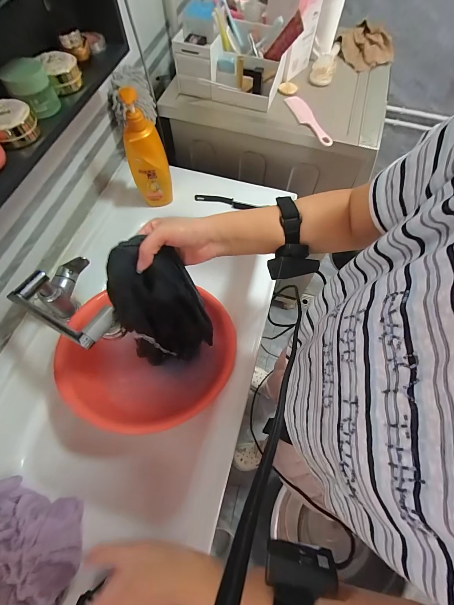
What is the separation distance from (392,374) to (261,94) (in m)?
0.795

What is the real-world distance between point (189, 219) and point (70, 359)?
1.351 ft

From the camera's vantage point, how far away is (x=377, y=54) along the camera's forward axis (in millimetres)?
804

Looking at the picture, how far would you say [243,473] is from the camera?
124.2 cm

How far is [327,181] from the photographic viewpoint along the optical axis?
0.772 m

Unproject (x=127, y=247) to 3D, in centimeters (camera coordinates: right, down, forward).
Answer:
(-12.4, -6.8, 33.7)

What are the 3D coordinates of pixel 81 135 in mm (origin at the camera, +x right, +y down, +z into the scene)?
(-323, -370, 617)

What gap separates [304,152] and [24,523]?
0.992 m

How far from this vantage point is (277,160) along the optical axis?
0.793 m

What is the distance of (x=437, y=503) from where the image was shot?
5.99 inches

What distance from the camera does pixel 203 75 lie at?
0.698 meters

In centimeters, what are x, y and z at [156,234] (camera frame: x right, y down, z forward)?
(-8.6, -8.3, 33.3)

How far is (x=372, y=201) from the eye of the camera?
284 millimetres

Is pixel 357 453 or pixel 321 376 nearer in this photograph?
pixel 357 453

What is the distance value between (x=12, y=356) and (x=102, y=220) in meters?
0.381

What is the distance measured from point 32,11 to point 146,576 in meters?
0.783

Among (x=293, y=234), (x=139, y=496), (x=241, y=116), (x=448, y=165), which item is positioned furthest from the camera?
(x=241, y=116)

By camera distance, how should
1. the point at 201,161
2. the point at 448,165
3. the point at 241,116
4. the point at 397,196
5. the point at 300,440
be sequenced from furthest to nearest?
the point at 201,161 → the point at 241,116 → the point at 300,440 → the point at 397,196 → the point at 448,165

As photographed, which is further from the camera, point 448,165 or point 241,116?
point 241,116

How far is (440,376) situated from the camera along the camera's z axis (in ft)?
0.560

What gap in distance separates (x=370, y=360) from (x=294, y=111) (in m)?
0.757

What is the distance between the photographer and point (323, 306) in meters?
0.348

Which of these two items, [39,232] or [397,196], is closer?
[397,196]
